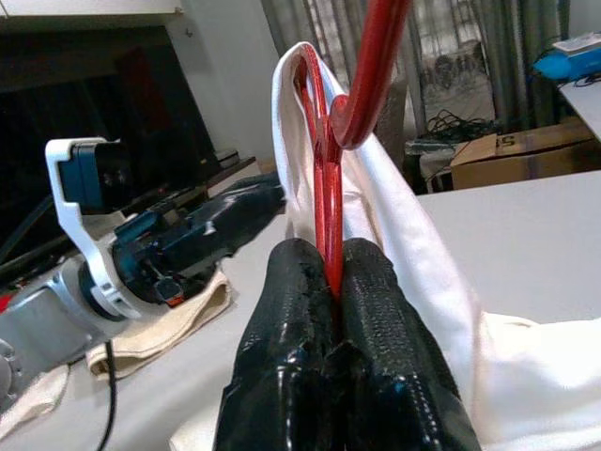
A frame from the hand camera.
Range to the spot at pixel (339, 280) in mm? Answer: Approximately 76 mm.
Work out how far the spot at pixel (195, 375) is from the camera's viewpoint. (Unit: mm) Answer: Approximately 484 mm.
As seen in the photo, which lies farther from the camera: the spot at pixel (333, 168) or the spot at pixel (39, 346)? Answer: The spot at pixel (39, 346).
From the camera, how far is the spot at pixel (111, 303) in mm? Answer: Approximately 251 mm.
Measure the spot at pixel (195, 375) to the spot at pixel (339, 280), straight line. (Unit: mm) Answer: Approximately 468 mm.
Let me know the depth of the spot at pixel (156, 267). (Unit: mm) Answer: Approximately 245 mm.
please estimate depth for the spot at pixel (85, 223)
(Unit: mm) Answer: Approximately 247 mm.
